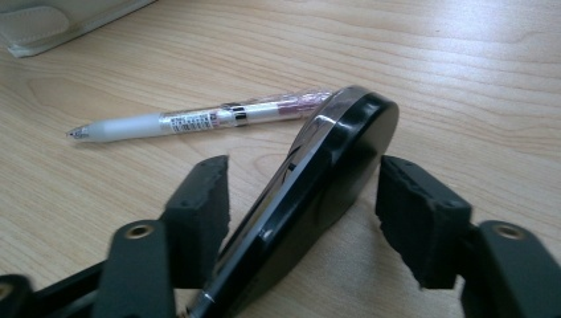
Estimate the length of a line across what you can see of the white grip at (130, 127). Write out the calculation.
Physical size ≈ 3.6 cm
Opposite edges: (89, 132), (158, 124)
Size in pixels = √((158 - 89)² + (132 - 124)²) = 69 px
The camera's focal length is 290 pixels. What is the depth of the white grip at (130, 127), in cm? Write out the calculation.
Depth = focal length × physical size / size in pixels = 290 × 3.6 / 69 = 15.1 cm
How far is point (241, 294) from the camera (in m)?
0.076
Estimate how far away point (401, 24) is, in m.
0.173
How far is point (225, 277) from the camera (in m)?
0.075
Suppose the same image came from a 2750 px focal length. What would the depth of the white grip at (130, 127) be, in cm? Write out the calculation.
Depth = focal length × physical size / size in pixels = 2750 × 3.6 / 69 = 143.5 cm
